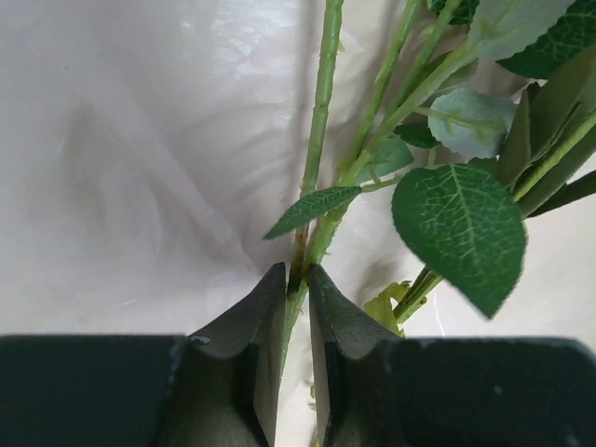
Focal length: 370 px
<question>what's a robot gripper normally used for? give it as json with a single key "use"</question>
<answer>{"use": "grasping and moving objects"}</answer>
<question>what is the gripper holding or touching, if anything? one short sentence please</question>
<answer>it seems to have a green stem between its fingertips.</answer>
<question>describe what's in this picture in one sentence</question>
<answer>a dark two-fingered gripper is reaching toward some green stems with leaves, which lie on a pale, wrinkled surface.</answer>
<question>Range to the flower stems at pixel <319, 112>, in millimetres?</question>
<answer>Roughly 119 millimeters</answer>
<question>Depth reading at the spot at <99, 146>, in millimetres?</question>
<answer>Roughly 116 millimeters</answer>
